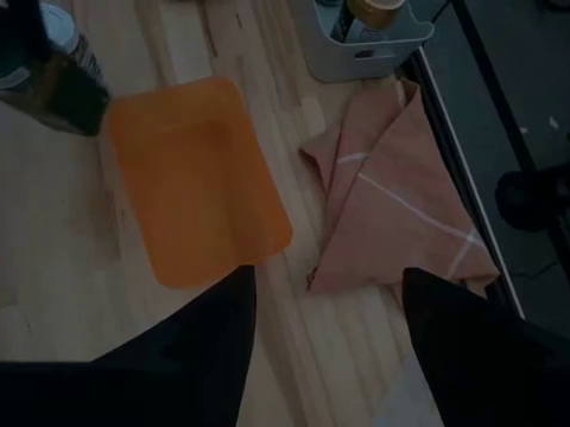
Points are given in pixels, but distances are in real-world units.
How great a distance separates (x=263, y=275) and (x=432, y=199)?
0.707 feet

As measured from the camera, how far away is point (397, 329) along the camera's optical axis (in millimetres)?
418

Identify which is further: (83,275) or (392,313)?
(392,313)

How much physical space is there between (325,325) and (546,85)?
183.0 cm

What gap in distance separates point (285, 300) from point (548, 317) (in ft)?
4.616

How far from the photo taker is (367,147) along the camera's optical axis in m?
0.453

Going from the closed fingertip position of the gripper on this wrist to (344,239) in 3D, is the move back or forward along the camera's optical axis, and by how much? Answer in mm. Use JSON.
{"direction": "forward", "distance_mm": 291}

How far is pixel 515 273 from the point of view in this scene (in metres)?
1.406

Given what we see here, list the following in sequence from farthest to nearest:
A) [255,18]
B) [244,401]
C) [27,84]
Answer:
[255,18], [244,401], [27,84]

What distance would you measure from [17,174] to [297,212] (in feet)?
0.933

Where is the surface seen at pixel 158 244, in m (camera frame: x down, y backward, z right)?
(0.032, -0.396, -0.128)

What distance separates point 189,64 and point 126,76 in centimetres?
7.1

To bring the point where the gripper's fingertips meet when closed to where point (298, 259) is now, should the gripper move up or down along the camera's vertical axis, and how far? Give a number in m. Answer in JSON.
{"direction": "down", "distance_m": 0.030}

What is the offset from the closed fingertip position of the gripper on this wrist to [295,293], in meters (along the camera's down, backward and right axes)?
(0.065, -0.300, -0.004)

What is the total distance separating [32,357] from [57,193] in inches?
6.07

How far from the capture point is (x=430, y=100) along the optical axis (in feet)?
1.587

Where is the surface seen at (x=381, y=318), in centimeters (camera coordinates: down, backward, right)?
(11.5, -41.8, 10.6)

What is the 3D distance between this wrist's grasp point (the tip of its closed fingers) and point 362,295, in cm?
32.8

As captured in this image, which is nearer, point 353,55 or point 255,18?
point 353,55

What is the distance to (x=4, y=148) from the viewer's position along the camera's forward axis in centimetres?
39.3

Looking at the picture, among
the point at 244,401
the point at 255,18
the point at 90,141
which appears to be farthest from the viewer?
the point at 255,18

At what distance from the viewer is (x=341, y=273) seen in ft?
1.258

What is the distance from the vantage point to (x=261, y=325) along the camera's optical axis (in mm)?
394

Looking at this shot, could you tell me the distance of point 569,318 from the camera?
1.388 metres

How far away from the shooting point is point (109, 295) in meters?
0.376

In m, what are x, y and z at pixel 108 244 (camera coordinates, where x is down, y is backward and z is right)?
(0.031, -0.387, -0.174)
